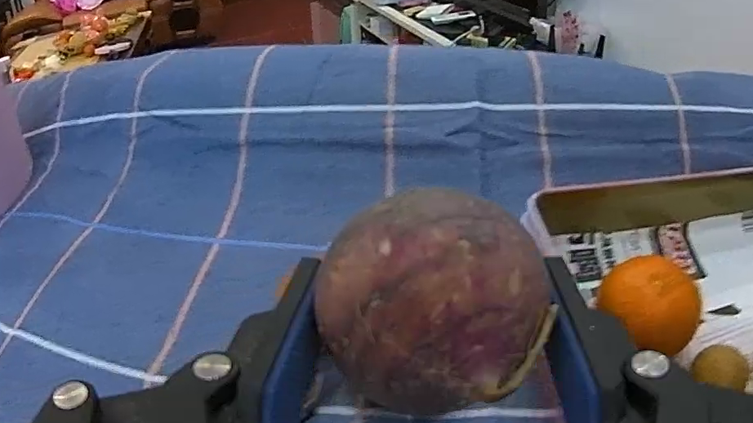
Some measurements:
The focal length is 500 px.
Suppose a radar at the camera lens pinged once. Would the echo off the round purple-brown fruit at pixel (434, 312) arrive after the echo off the small brown fruit at pixel (721, 367)? No.
A tight bounding box around the round purple-brown fruit at pixel (434, 312) must grow to also include the small brown fruit at pixel (721, 367). Which side edge has to be pushed outward, the left or right one? Right.
In the camera's image, would moving the small brown fruit at pixel (721, 367) straight to the left head it toward the round purple-brown fruit at pixel (434, 312)? Yes.
Suppose someone stood far beyond both objects, looking straight back toward the camera. Which would be farther from them, the round purple-brown fruit at pixel (434, 312) or the small brown fruit at pixel (721, 367)? The round purple-brown fruit.
